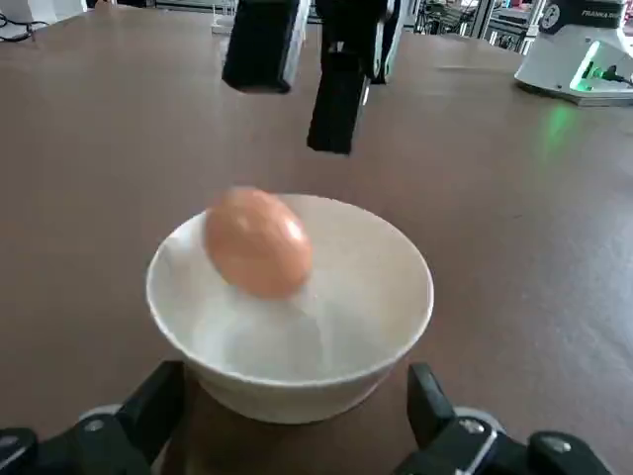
fingertips nearer the orange-brown smooth egg or the small round white bowl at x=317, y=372 ... small round white bowl
